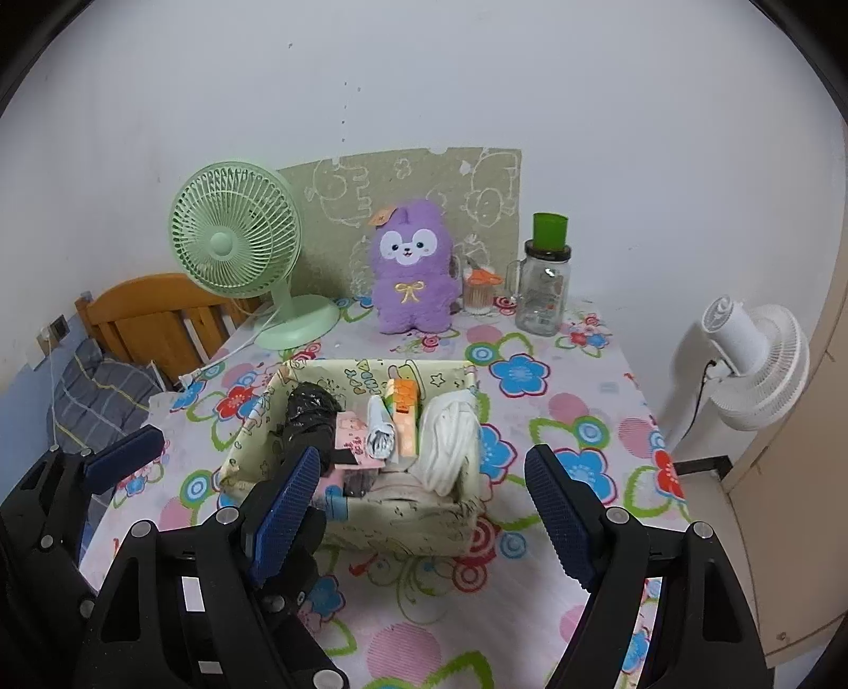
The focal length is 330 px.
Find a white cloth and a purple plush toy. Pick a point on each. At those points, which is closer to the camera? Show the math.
White cloth: at (449, 429), depth ~ 22.4 cm
Purple plush toy: at (413, 292), depth ~ 49.1 cm
Depths: 22.4 < 49.1
Closer: white cloth
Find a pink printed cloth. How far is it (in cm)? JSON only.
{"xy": [487, 618], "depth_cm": 19.8}
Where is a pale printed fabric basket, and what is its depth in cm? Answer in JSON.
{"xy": [407, 527], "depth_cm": 20.1}
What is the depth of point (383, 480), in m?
0.24
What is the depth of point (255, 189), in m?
0.34
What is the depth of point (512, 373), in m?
0.43
